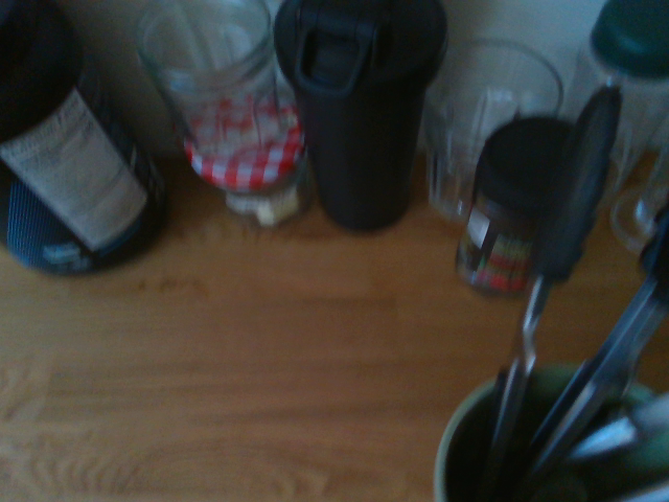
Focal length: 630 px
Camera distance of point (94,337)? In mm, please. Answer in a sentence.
Point (94,337) sits 460 millimeters from the camera.

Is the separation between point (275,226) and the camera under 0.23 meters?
no

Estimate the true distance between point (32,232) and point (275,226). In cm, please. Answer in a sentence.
Point (32,232) and point (275,226) are 16.7 centimeters apart.

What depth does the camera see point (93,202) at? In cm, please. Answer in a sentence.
The camera is separated from point (93,202) by 40.2 centimeters.

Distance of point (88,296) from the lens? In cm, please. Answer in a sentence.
Point (88,296) is at a depth of 47.5 centimeters.

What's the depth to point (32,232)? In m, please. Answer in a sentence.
From the lens, point (32,232) is about 0.399 meters away.

